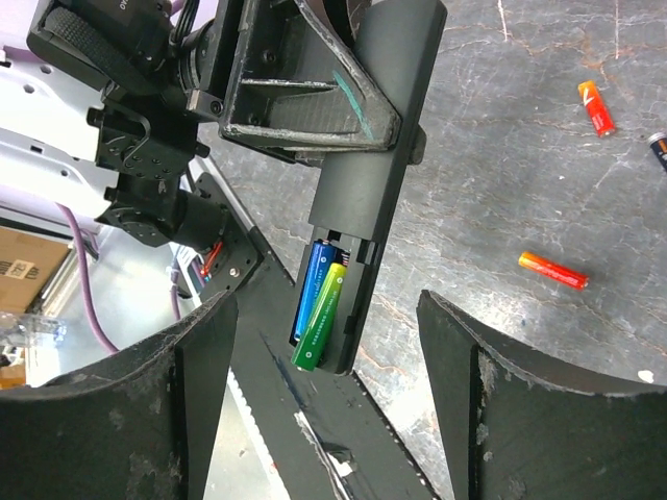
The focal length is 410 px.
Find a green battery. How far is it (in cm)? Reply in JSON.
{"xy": [309, 349], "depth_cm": 15.7}
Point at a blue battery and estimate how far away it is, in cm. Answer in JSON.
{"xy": [323, 255], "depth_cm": 16.7}
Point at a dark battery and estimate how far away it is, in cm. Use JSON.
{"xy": [659, 140], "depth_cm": 24.7}
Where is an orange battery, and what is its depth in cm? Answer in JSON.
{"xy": [591, 98], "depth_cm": 27.8}
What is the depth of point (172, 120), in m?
0.29
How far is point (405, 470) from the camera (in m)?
0.30
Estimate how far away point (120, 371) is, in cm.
8.0
